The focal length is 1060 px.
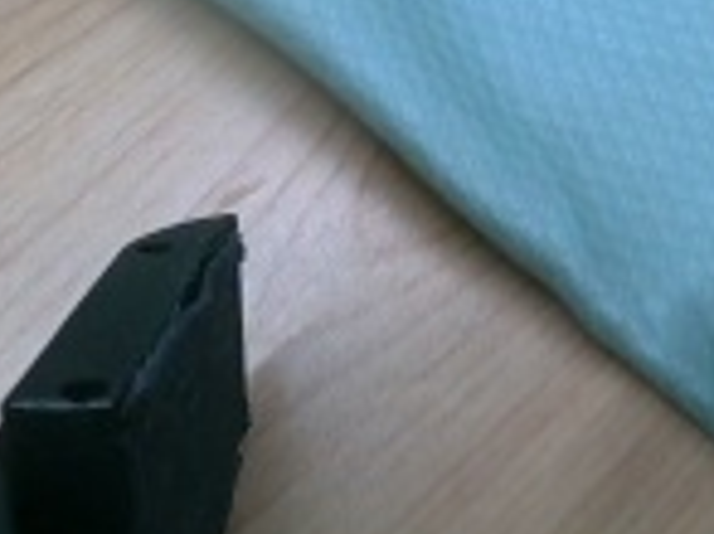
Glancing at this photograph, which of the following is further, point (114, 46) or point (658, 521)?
point (114, 46)

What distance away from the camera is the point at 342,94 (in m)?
0.124

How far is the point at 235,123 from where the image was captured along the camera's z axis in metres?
0.126

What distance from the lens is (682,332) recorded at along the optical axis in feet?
0.366

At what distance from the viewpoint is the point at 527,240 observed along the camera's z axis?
0.379 ft

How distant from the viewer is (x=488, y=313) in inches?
4.50

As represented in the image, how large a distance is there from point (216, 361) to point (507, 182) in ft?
0.158

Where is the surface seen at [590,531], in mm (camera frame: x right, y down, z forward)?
(23, 26, 103)

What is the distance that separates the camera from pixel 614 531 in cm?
10.3

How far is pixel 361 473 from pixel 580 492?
22mm

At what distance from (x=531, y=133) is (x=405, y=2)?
0.025 m

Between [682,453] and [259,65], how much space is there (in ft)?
0.219

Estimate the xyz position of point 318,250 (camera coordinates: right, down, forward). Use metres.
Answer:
(-0.004, -0.002, 0.118)

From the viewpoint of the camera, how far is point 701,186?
0.394 ft

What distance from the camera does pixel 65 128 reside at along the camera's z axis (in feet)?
0.413

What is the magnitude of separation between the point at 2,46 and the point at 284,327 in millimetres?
52

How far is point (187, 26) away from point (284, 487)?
0.060m

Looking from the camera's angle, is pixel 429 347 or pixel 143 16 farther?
pixel 143 16

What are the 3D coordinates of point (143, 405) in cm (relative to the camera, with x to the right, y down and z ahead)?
(-1.4, 0.9, 6.9)

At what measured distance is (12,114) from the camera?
12.7 centimetres
